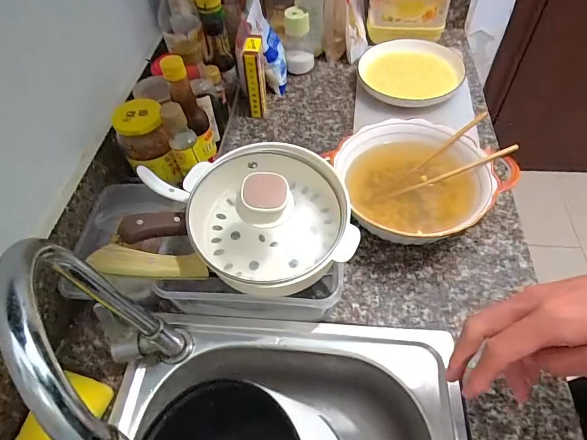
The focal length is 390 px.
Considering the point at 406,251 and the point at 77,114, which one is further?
the point at 77,114

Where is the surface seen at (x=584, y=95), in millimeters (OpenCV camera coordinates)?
(1110, -473, 1487)

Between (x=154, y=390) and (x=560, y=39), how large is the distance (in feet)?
5.20

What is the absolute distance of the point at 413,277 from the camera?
49.1 centimetres

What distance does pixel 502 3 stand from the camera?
113.1 cm

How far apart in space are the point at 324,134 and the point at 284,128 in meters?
0.07

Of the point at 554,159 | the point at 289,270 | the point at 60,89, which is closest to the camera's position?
the point at 289,270

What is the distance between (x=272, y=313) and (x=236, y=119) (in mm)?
377

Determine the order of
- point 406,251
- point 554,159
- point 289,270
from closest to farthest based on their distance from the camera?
point 289,270, point 406,251, point 554,159

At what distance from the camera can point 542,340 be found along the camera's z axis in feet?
0.84

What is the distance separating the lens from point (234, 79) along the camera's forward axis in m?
0.68

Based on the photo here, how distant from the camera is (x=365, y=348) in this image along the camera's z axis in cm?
44.2

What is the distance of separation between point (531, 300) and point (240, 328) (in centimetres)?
30.5

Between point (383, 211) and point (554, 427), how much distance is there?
0.941 feet

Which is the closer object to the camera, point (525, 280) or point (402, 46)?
point (525, 280)

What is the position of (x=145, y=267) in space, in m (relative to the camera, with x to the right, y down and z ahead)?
(-0.157, 0.051, 0.413)

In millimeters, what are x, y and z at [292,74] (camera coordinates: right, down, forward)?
(-2, -280, 749)

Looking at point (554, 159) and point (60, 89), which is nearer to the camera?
point (60, 89)

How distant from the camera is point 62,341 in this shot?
463 millimetres

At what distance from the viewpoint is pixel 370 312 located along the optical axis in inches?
18.42

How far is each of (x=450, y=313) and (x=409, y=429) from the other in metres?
0.17

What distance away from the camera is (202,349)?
45.4cm

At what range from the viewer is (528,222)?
1726 mm
